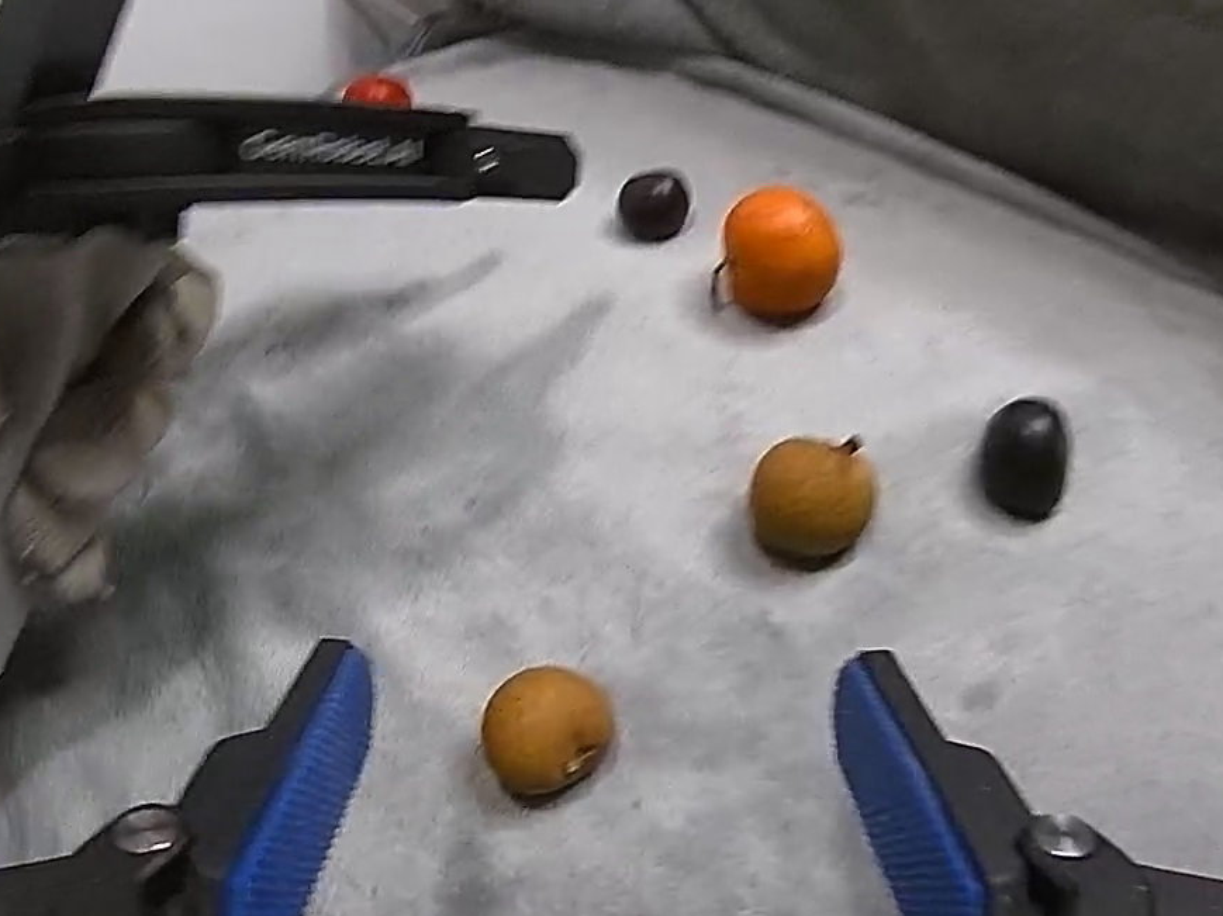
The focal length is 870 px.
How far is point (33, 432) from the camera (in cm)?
14.6
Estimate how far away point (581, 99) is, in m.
0.361
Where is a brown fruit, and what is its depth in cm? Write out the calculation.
Position in the image: (546, 728)
Edge pixels: (485, 758), (605, 698)
Size in the image = √((605 − 485)² + (758 − 698)²) = 134 px
True size ≈ 2.6 cm
Distance = focal length × true size ÷ size in the image = 870 × 2.6 ÷ 134 = 16.9 cm
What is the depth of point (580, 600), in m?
0.196
